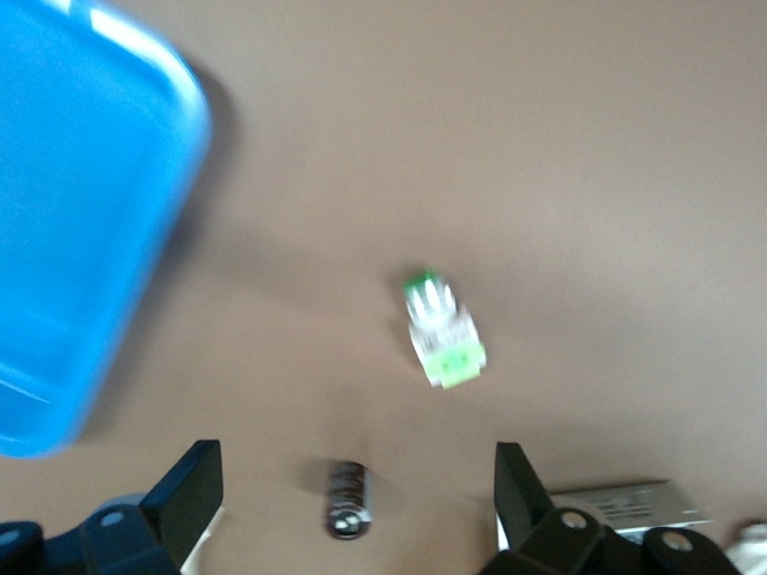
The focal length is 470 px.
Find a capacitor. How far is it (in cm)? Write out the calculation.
Position in the image: (348, 500)
Opposite edges: (348, 461), (348, 539)
Span in the image = 539 − 461 = 78 px
Actual span ≈ 4.8 cm
Depth = focal length × actual span ÷ span in the image = 470 × 4.8 ÷ 78 = 28.9 cm
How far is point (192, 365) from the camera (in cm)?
29.7
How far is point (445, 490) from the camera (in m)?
0.324
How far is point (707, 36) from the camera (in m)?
0.252
